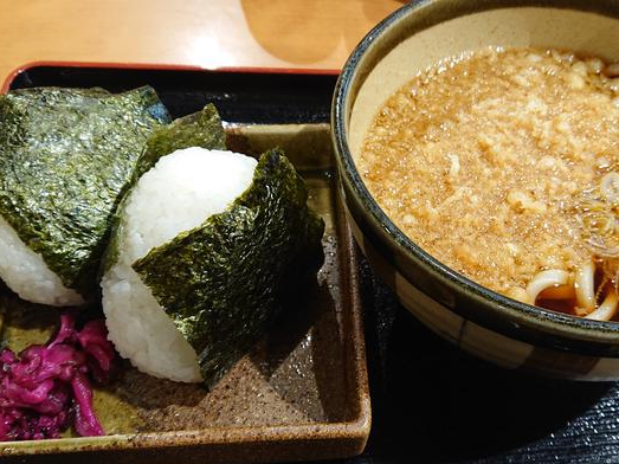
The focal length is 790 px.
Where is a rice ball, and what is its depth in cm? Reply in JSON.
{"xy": [153, 227], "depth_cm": 26.6}
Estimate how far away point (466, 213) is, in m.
0.256
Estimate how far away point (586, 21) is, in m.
0.293
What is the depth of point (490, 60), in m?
0.299
